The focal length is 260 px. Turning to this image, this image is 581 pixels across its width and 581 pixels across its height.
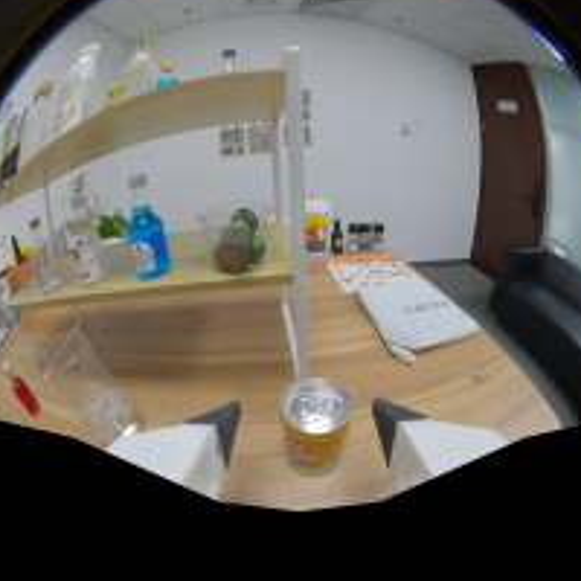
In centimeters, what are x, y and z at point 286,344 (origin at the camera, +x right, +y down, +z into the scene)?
(-0.7, 8.1, 37.5)

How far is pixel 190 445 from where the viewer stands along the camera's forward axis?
0.248 feet

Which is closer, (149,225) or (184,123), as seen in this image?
(149,225)

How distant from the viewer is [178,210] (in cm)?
184.9

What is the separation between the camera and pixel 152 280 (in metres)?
0.217

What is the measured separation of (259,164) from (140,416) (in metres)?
1.907

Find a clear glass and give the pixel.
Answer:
(91, 393)

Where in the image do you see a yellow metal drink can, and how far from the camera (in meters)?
(318, 425), 0.154 meters

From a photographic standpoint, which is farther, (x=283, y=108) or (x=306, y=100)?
(x=306, y=100)

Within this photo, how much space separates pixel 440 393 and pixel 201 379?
312 mm

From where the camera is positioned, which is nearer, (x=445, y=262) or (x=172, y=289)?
(x=172, y=289)

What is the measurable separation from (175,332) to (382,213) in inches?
82.86

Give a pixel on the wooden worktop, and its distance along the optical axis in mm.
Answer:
(454, 379), 277 mm

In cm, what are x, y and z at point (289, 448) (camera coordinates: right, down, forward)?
(-0.2, 13.3, 18.3)

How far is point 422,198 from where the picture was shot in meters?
2.057

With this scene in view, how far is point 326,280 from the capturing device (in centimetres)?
56.2

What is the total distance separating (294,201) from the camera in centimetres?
18.3

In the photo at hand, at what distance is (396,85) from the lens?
1.515 meters

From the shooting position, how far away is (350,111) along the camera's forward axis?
5.370 ft

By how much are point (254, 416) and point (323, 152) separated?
1.989m
